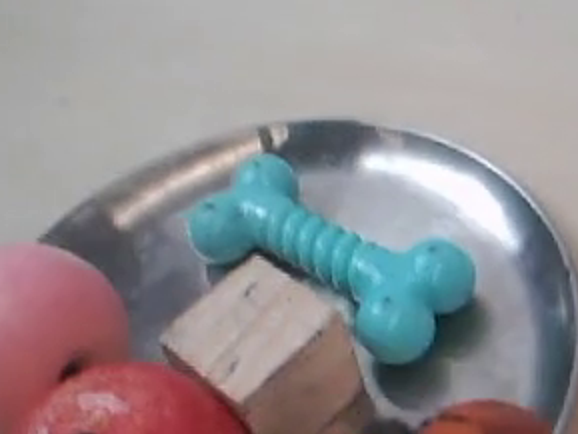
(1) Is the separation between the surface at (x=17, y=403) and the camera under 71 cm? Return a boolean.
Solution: true
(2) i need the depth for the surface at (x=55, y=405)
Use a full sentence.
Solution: Relative to the camera, the surface at (x=55, y=405) sits at a depth of 33.3 cm.
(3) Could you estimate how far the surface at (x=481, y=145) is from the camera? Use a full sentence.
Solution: Seen from the camera, the surface at (x=481, y=145) lies at a depth of 47.4 cm.
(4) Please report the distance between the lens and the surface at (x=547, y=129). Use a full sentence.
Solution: The distance from the camera to the surface at (x=547, y=129) is 46.9 cm.
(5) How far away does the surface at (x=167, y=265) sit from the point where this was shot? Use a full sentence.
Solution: From the lens, the surface at (x=167, y=265) is about 46.8 cm away.
